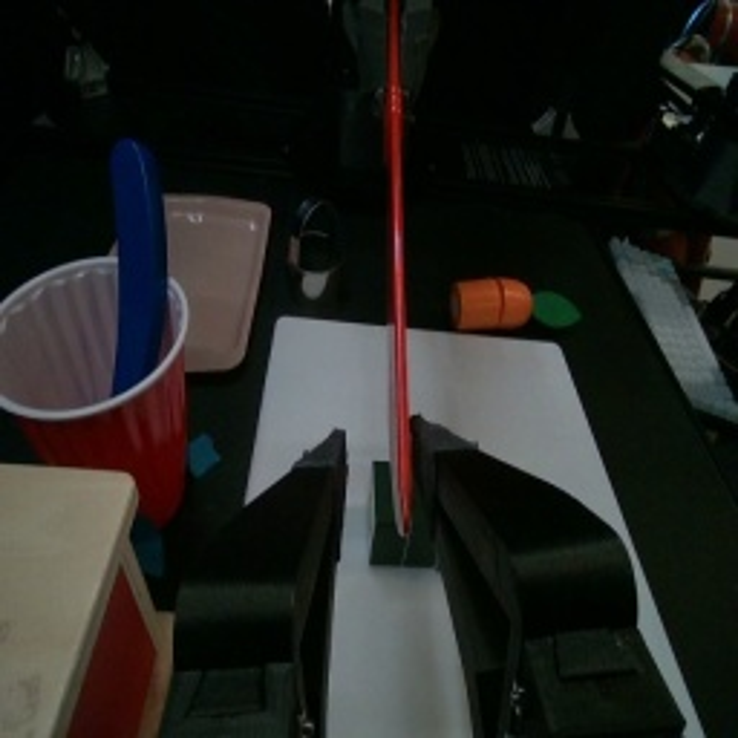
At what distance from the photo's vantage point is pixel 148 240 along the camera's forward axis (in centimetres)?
20.3

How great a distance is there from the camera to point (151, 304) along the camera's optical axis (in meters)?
0.205

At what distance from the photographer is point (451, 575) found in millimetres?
114

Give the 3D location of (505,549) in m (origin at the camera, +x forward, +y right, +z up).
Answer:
(0.076, 0.023, -0.022)

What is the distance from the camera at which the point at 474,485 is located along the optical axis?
0.318 feet

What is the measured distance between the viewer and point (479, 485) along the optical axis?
0.317 feet

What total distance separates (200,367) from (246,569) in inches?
11.20

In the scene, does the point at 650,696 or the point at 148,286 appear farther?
the point at 148,286

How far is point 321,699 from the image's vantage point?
0.099 metres

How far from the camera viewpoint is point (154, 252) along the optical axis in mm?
203

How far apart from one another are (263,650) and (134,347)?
0.568ft

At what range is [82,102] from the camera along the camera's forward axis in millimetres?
567

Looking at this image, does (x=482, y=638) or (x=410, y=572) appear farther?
(x=410, y=572)

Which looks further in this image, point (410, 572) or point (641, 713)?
point (410, 572)

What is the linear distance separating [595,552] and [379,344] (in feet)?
1.022

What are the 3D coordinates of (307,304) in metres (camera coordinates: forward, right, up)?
(0.400, -0.056, 0.049)

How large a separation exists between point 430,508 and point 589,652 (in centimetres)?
5.9
